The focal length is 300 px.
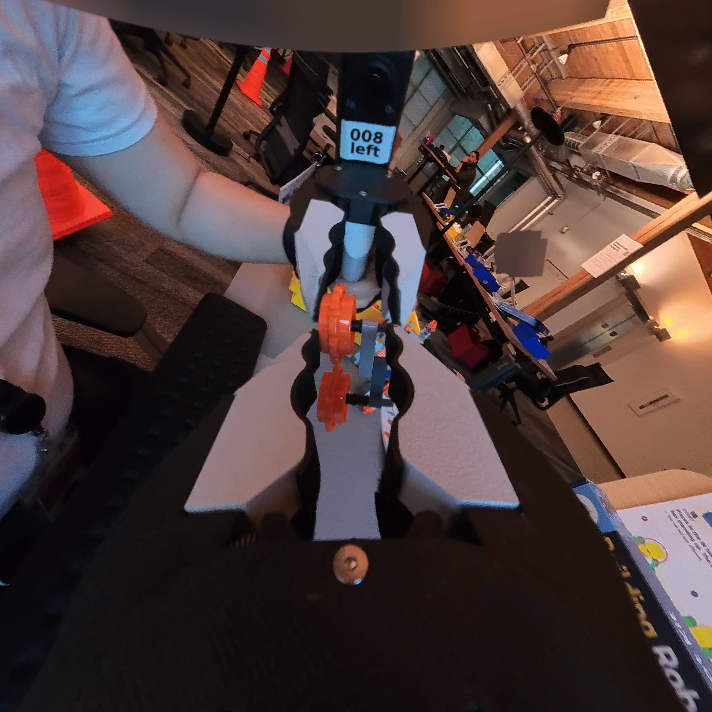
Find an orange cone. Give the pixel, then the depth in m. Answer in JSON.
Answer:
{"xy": [256, 77], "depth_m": 3.740}

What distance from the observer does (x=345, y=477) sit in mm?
424

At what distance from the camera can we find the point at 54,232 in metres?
0.99

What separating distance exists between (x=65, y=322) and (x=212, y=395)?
1.03 metres

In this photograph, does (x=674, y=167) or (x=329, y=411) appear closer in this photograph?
(x=329, y=411)

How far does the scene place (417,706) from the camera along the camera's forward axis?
0.04 m

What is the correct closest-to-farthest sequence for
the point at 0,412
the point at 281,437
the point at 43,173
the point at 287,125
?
the point at 281,437 → the point at 0,412 → the point at 43,173 → the point at 287,125

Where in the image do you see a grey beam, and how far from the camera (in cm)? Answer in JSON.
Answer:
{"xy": [369, 346], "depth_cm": 15.4}

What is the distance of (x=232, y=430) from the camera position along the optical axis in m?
0.08

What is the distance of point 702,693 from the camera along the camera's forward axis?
26.8cm

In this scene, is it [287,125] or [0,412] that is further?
[287,125]

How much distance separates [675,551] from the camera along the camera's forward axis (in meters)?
0.41

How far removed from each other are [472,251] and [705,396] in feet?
16.21

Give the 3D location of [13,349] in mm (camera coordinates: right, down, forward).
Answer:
(-259, -5, 226)

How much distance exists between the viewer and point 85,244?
1178mm

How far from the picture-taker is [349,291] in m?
0.26

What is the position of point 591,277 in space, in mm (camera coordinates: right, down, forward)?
(2433, -815, 3089)

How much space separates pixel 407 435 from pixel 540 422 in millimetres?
4909

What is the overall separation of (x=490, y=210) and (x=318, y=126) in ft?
7.41
